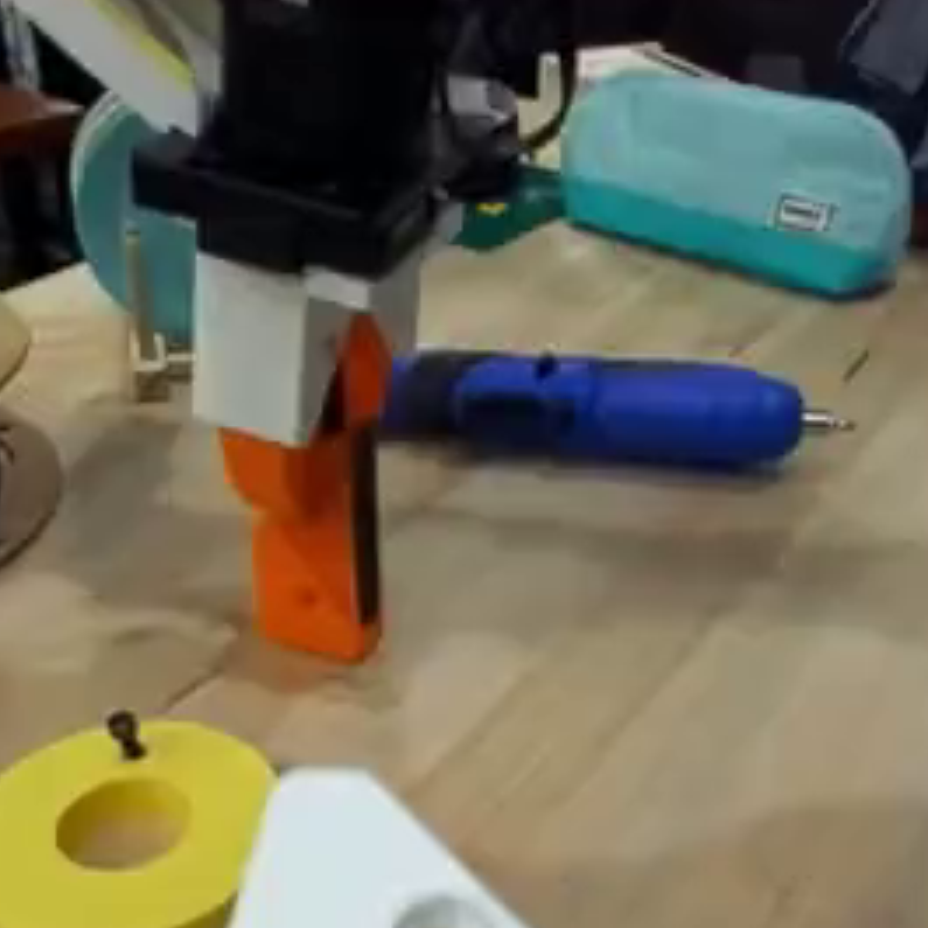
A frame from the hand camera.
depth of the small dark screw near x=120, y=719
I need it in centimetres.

That's 37.7 centimetres.

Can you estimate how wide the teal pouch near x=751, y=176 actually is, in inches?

roughly 4.0 inches

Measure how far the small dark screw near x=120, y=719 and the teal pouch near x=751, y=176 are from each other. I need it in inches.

Around 21.0 inches, point to point.

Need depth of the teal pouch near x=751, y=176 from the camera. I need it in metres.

I'd estimate 0.758 metres.

